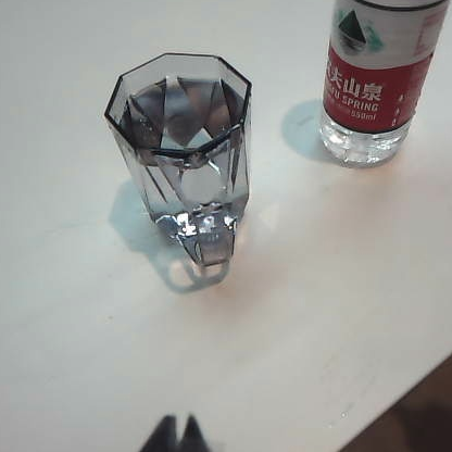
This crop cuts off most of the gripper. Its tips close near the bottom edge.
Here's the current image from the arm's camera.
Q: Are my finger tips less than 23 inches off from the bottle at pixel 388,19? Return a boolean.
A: true
